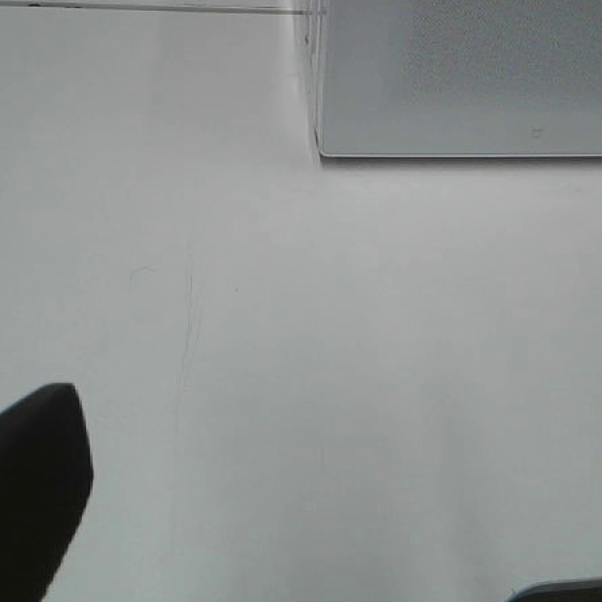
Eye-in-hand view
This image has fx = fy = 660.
Question: The microwave at (438,58): how far in front of the fingers, along the direction the hand points? (in cm) Leave out the unit.
Answer: 40.3

Question: The microwave at (438,58), left or right of the fingertips, and how much? (in cm)
Answer: right by 6.8

Question: quick one: wrist camera frame, up or down for the fingers to point at the microwave at (438,58)
Answer: up

